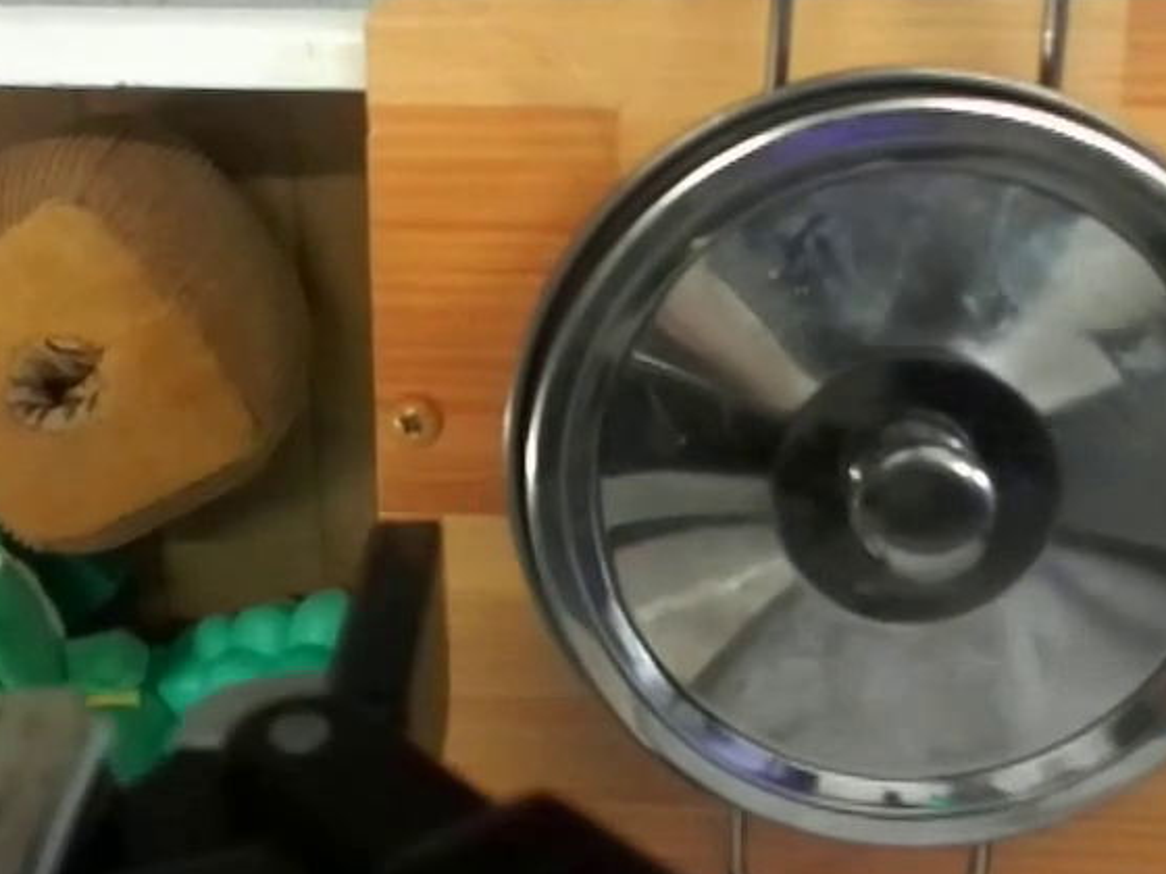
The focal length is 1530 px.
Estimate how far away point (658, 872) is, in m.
0.09
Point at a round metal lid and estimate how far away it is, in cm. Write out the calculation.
Position in the image: (954, 685)
Edges: (665, 156), (1161, 759)
Apparent span = sqrt((1161 - 665)**2 + (759 - 156)**2) = 781 px
Real span ~ 10.6 cm
Distance = focal length * real span / apparent span = 1530 * 10.6 / 781 = 20.8 cm
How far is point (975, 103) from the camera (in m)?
0.19
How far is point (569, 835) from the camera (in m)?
0.09
